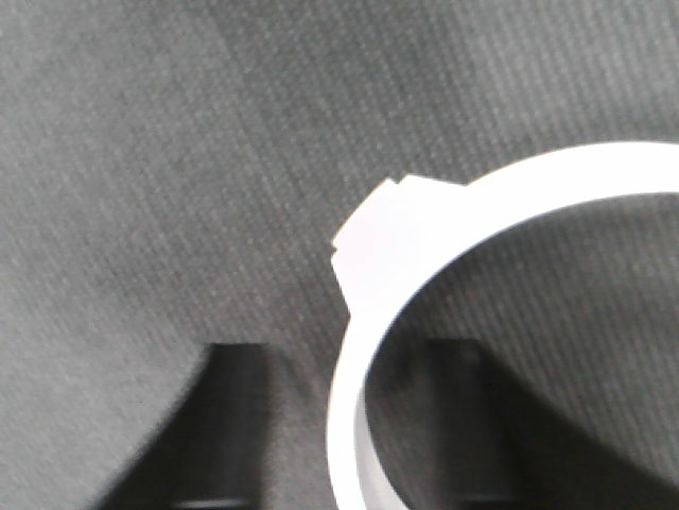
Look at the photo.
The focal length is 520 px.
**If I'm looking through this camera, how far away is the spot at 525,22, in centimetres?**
9.6 centimetres

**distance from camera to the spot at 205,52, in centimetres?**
10.6 centimetres

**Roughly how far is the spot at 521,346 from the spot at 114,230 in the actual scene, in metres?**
0.094 metres

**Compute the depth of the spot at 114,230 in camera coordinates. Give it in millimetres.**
121 millimetres

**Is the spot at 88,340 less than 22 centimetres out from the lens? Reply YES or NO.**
YES

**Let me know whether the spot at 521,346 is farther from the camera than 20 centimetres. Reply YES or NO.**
NO

